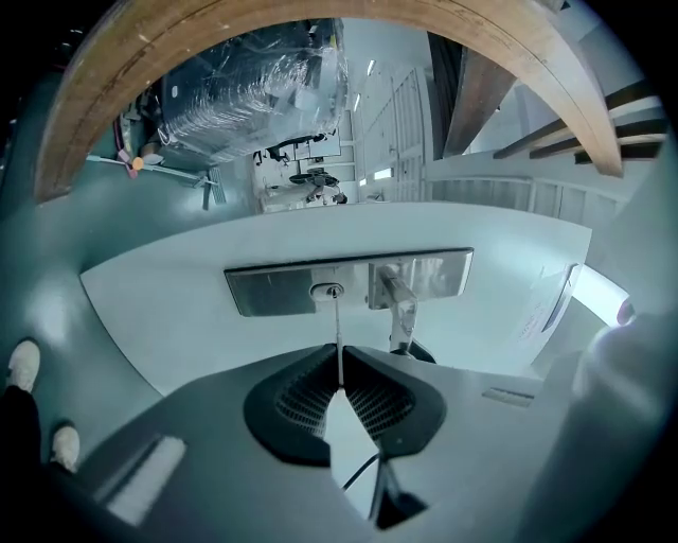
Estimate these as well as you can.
Q: Which is the more faraway one, the spot at pixel (259, 168) or the keyhole @ (334, 290)?
A: spot at pixel (259, 168)
Q: how far the keyhole @ (334, 290) from the lock plate @ (277, 290)
Use cm.
A: 6.8
Q: Would you say the lock plate @ (277, 290) is behind the spot at pixel (397, 141), depth-wise, from the camera's view? Reply YES or NO.
A: NO.
Q: Please compute the straight-line distance between the spot at pixel (307, 250) and the spot at pixel (397, 141). Use cm.
A: 326.6
Q: How far off is the spot at pixel (307, 250) from whoever took this picture, in cm?
A: 17.1
Q: Camera-to-spot at pixel (356, 141) range, in cm?
A: 362.6
Q: Does the spot at pixel (481, 288) appear deeper in the image than the spot at pixel (335, 408)? Reply YES or NO.
A: NO.
Q: Find the depth of the spot at pixel (218, 247). Use cm.
A: 16.4
